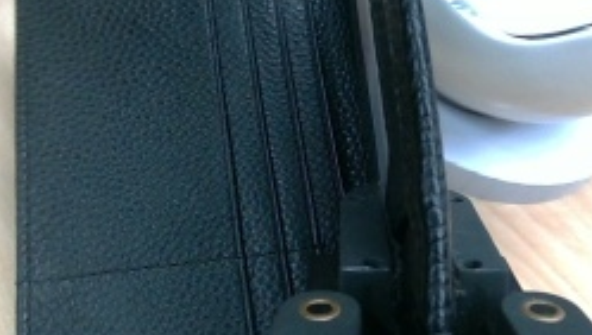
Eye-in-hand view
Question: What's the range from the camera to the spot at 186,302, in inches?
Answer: About 4.5 inches.

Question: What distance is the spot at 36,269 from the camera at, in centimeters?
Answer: Approximately 12.1 centimeters.

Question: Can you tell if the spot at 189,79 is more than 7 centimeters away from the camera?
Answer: Yes.

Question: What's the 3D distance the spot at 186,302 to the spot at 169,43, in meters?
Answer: It comes to 0.073 meters.

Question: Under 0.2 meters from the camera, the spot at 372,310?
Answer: Yes.

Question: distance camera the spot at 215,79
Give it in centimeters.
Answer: I'd say 14.6 centimeters.

